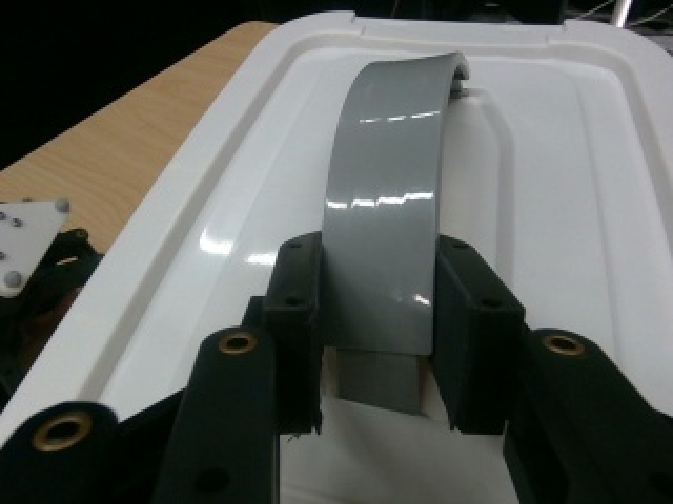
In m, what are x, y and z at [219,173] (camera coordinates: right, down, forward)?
(-0.044, -0.030, 0.172)

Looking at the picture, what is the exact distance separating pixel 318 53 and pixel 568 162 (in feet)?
0.446

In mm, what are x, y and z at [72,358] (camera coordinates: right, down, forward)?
(-57, 23, 97)

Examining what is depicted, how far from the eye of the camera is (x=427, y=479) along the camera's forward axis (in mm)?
92

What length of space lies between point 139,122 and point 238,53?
0.175 metres

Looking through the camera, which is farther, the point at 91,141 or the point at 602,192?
the point at 91,141

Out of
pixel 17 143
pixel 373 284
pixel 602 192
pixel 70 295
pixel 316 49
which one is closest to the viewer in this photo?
pixel 373 284

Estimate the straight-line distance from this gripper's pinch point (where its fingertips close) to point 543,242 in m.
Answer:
0.063

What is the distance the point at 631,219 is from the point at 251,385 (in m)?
0.134

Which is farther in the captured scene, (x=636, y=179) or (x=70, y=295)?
(x=70, y=295)

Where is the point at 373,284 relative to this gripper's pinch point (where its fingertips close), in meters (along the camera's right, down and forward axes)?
(0.001, 0.000, -0.016)

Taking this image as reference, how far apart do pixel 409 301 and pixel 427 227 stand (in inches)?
0.62

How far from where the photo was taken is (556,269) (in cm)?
12.9

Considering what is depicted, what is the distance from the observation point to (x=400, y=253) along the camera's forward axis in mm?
96

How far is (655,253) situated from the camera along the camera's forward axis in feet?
0.419

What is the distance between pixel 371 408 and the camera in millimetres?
99

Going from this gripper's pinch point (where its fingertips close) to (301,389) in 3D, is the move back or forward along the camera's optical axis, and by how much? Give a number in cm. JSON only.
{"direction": "back", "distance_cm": 3.8}

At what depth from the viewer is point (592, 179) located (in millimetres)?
163

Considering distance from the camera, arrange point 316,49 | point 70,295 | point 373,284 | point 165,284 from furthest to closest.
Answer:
1. point 70,295
2. point 316,49
3. point 165,284
4. point 373,284

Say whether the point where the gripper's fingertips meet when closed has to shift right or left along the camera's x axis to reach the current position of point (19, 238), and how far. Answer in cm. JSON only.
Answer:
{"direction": "left", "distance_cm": 14.7}

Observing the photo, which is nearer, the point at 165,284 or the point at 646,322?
the point at 646,322

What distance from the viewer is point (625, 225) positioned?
0.459 ft

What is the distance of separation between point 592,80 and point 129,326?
20.8 centimetres

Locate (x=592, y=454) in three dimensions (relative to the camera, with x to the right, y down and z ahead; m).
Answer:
(0.028, 0.022, 0.050)

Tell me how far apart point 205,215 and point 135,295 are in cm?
5.1

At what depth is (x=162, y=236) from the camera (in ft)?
0.446

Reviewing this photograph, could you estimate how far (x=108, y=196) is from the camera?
0.413m
